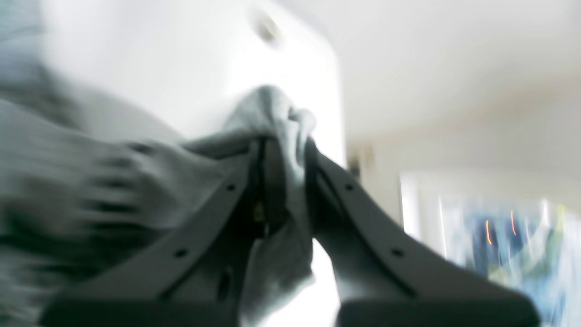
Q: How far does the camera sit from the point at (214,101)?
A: Approximately 0.377 m
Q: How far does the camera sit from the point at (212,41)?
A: Approximately 0.390 m
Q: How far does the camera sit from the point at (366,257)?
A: Approximately 0.063 m
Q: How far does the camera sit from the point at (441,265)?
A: Approximately 0.055 m
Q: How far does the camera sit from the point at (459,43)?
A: Approximately 0.683 m
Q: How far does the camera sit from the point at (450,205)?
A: Approximately 1.252 m
